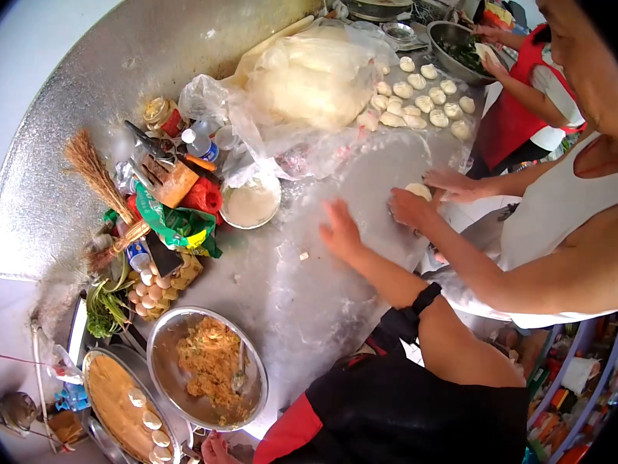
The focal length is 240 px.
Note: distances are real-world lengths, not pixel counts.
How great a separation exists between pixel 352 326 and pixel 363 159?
0.46 meters

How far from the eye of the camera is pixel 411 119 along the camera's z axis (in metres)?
0.65

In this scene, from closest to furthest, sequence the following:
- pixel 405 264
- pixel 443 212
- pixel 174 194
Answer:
1. pixel 174 194
2. pixel 405 264
3. pixel 443 212

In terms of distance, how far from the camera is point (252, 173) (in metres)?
0.55

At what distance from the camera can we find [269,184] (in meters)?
0.61

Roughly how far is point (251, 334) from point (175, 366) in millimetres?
268

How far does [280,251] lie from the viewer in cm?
62.5

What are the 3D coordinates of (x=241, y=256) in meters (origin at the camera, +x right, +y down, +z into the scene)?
(-0.185, 0.066, 0.634)

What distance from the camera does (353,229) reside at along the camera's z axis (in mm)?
476

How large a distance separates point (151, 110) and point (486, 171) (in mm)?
1492

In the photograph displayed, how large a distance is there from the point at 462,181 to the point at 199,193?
67.4 cm

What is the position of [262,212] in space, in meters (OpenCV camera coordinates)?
(-0.121, -0.050, 0.612)

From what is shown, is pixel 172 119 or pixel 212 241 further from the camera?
pixel 212 241

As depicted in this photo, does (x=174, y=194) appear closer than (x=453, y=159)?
Yes

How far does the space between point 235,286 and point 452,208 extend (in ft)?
4.71

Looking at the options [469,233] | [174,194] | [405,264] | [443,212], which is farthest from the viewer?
[443,212]

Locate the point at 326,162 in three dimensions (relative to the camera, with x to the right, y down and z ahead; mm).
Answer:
(49, -195, 650)

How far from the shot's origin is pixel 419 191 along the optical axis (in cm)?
61.9

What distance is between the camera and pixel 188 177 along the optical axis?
0.48m

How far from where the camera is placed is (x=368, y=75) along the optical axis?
2.333ft

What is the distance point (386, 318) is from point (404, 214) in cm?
27.4

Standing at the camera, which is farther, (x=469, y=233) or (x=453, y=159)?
(x=469, y=233)

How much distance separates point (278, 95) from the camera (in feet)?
2.09
